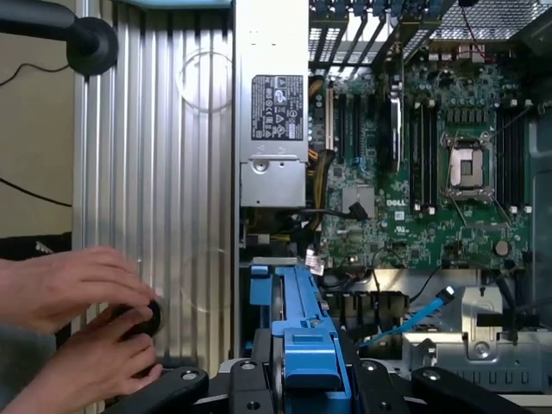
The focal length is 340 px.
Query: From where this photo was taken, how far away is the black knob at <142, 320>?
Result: 433 mm
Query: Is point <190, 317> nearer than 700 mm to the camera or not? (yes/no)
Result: yes
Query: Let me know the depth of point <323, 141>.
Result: 478 mm
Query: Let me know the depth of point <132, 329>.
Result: 435 mm
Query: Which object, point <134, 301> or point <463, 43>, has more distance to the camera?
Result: point <463, 43>
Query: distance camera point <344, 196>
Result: 469 mm
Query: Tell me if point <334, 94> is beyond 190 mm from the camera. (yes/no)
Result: yes
